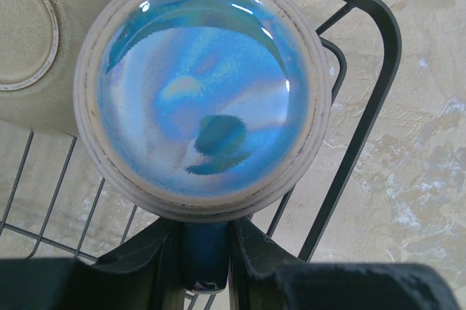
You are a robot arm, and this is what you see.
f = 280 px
Identify the one nearer the gripper fingertips: the cream cup seen at column 0, row 39 or the blue mug seen at column 204, row 104. Answer in JSON.
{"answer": "blue mug"}
